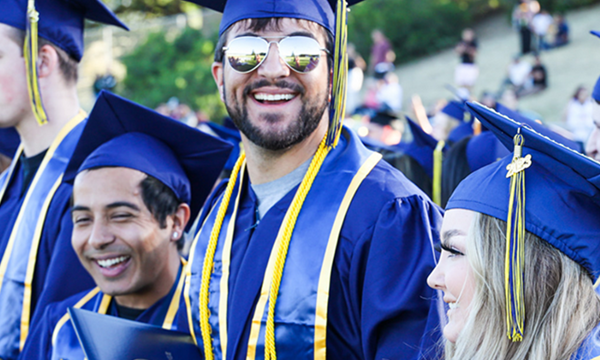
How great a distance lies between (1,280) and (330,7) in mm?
1571

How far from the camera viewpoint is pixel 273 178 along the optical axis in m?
2.56

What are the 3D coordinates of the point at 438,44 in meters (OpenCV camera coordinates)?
(4.14, -4.07, 27.10)

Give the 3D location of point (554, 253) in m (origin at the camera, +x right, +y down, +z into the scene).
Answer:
(0.51, 0.15, 1.80)

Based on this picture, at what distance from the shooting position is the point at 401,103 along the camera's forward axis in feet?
74.3

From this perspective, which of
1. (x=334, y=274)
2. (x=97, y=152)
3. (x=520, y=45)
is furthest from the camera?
(x=520, y=45)

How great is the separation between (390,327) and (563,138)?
620mm

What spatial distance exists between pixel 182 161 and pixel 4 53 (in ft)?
3.02

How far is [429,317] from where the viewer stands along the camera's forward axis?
223cm

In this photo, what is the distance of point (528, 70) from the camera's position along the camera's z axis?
22.0 meters

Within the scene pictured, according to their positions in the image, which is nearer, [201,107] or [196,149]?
[196,149]

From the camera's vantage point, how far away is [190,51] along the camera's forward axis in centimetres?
2298

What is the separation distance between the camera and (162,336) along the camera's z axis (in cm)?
250

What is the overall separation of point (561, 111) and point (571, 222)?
1939 centimetres

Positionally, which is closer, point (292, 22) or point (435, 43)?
point (292, 22)

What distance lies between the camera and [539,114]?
2023 centimetres

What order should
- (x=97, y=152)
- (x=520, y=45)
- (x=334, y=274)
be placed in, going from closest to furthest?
(x=334, y=274)
(x=97, y=152)
(x=520, y=45)

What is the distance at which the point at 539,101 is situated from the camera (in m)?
21.2

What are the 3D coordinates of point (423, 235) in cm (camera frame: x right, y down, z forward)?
(32, 14, 231)

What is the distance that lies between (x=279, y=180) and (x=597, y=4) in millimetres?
27583

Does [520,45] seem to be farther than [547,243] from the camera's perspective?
Yes

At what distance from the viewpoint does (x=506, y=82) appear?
2220cm

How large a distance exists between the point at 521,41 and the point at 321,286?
22400 mm
